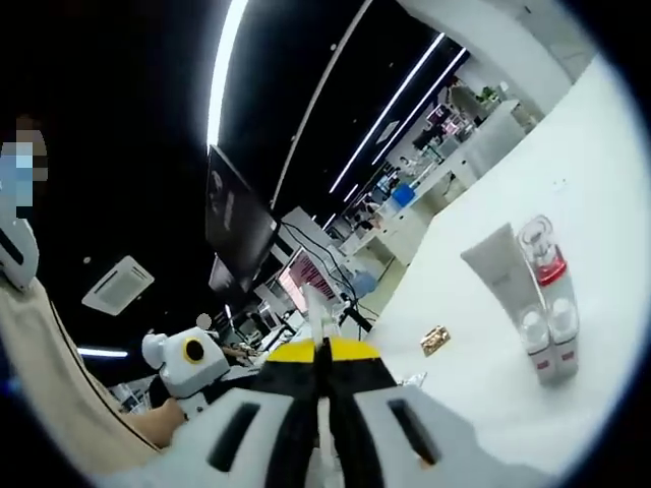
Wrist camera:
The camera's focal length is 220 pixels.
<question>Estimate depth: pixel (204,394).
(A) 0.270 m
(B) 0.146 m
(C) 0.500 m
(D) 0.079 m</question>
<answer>(B)</answer>
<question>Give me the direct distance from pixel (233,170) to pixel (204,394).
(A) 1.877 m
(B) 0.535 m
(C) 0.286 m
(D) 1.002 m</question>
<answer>(B)</answer>
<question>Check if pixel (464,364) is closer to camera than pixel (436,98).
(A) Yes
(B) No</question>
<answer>(A)</answer>
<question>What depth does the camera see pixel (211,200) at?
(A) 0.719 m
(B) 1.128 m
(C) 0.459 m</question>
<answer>(A)</answer>
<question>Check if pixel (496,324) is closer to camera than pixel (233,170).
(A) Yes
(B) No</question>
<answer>(A)</answer>
